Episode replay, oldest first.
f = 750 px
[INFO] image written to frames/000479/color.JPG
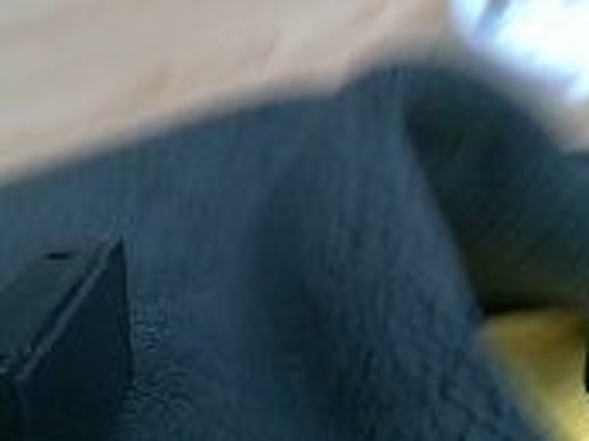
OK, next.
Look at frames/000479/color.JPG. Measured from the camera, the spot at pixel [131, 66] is 25.2 centimeters away.
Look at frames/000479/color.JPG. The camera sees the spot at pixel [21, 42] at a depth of 25.6 centimeters.
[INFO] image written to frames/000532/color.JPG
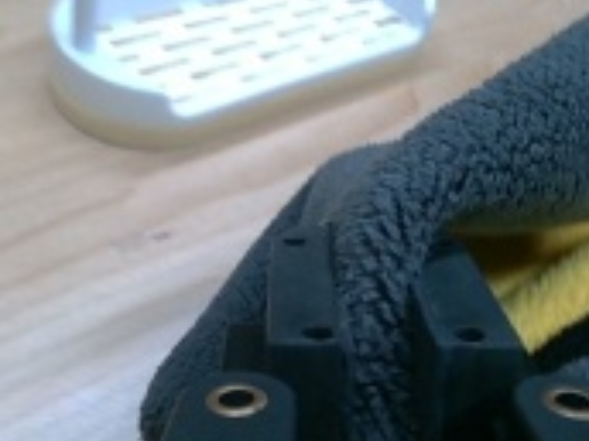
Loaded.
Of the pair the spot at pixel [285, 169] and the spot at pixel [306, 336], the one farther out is the spot at pixel [285, 169].
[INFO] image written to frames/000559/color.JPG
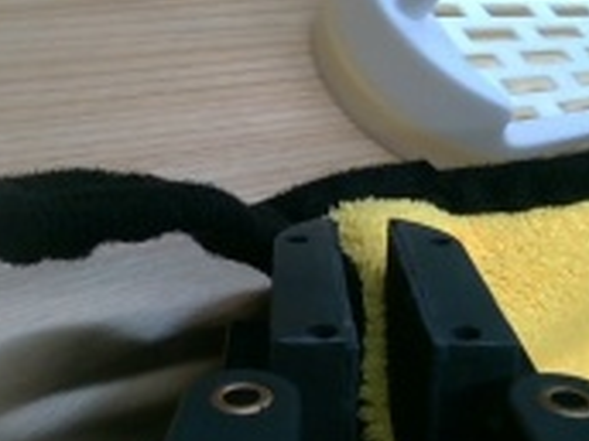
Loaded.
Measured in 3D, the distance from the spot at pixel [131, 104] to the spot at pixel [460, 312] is 9.1 centimeters.
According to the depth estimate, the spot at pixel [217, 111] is 15.8 centimeters from the camera.
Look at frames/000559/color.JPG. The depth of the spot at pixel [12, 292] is 11.5 centimeters.
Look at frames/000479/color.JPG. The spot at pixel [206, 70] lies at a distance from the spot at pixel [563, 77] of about 11.7 centimeters.
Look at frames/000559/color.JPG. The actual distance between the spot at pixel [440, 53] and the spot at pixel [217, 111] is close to 4.9 centimeters.
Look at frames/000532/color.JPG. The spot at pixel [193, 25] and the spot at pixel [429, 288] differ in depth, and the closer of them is the spot at pixel [429, 288].
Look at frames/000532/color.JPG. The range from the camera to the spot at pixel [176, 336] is 20.2 centimeters.
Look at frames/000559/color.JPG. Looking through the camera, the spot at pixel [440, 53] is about 15.9 centimeters away.
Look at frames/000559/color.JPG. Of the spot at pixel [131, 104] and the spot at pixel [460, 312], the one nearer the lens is the spot at pixel [460, 312].
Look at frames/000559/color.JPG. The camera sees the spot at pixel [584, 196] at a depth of 18.2 centimeters.
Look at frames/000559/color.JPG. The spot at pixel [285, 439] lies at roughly 6.4 centimeters from the camera.
